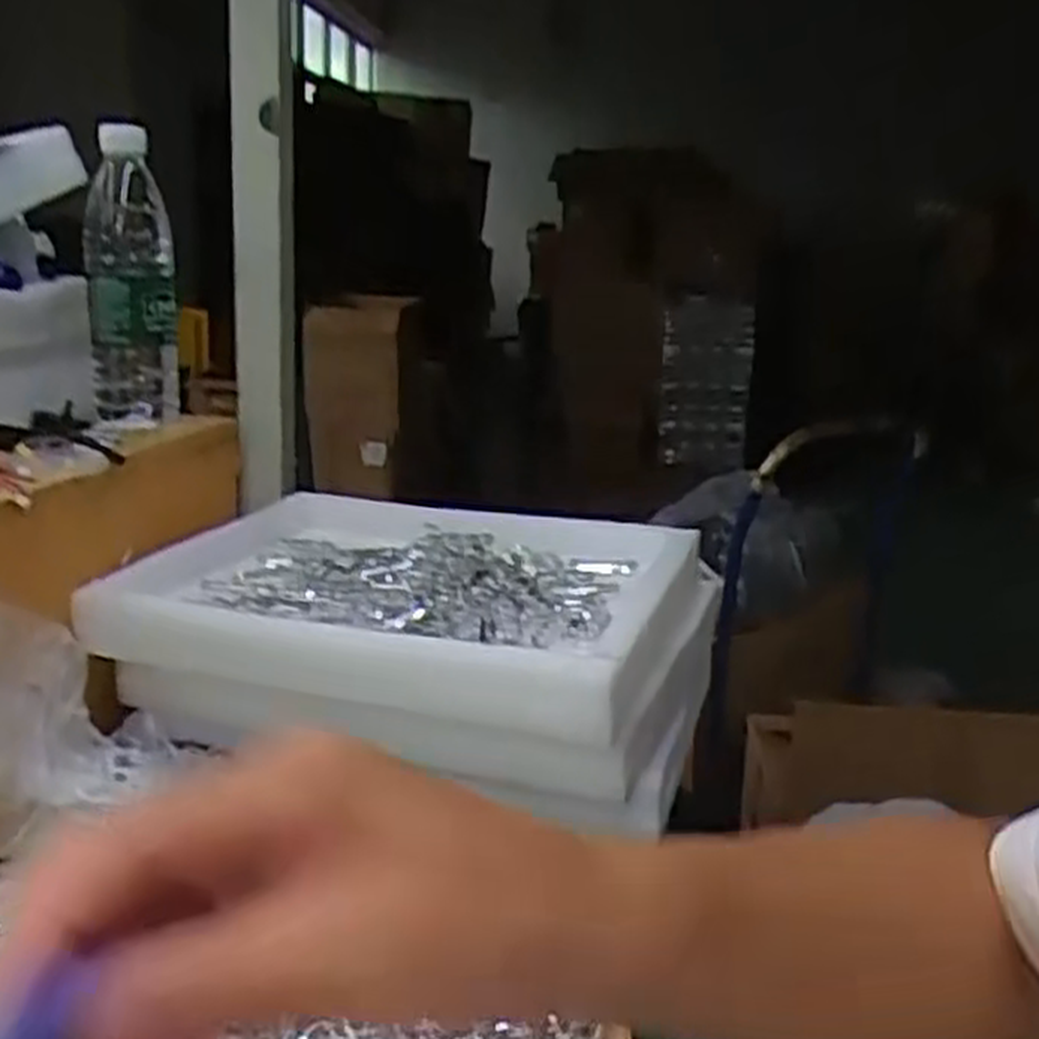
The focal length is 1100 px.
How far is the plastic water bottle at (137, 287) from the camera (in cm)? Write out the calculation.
Opposite edges: (120, 122), (139, 412)
Real size ≈ 23.8 cm
Size in the image = sqrt((139 - 120)^2 + (412 - 122)^2) = 291 px
Distance from the camera = focal length * real size / size in the image = 1100 * 23.8 / 291 = 90.0 cm
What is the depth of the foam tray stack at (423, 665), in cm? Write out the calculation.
Opposite edges: (73, 612), (707, 690)
Real size ≈ 46.3 cm
Size in the image = sqrt((707 - 73)^2 + (690 - 612)^2) = 639 px
Distance from the camera = focal length * real size / size in the image = 1100 * 46.3 / 639 = 79.7 cm
